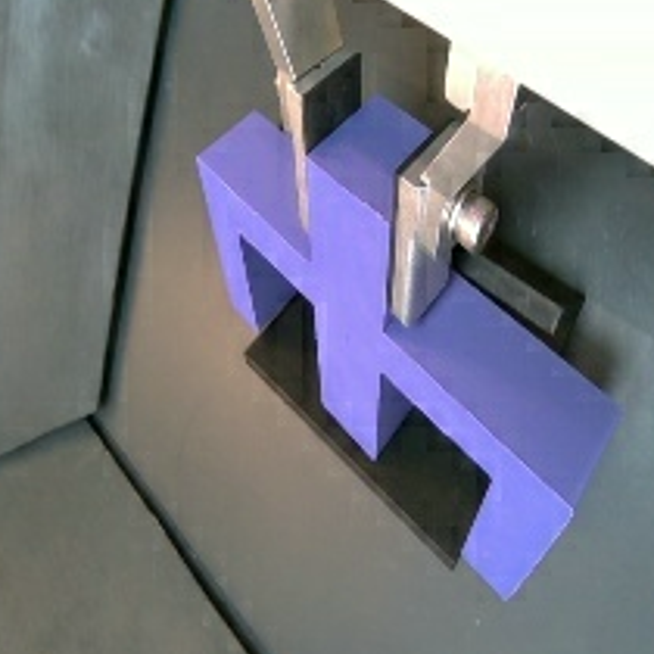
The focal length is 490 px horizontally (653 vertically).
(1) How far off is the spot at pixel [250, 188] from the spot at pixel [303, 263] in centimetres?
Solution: 3.4 cm
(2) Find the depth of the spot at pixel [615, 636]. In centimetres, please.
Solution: 18.2 cm
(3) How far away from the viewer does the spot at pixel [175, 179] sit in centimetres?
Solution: 31.2 cm
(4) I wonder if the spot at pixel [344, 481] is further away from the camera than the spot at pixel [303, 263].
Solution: yes
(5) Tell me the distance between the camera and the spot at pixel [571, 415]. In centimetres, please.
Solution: 13.1 cm
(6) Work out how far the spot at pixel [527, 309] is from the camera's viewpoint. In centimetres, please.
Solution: 14.9 cm
